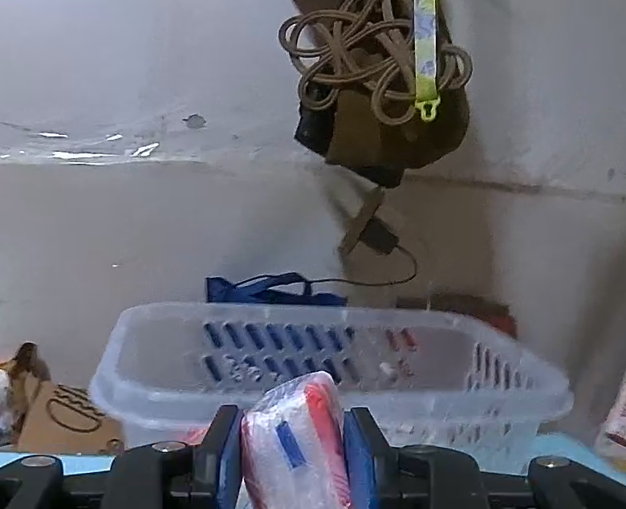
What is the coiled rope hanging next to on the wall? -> The coiled rope is next to a yellow-green patterned strap.
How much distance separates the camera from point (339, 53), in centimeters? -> around 88.2 centimeters
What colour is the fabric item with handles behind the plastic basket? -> Blue
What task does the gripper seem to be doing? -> Moving a packet near a basket
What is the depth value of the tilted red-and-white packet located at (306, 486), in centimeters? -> around 12.7 centimeters
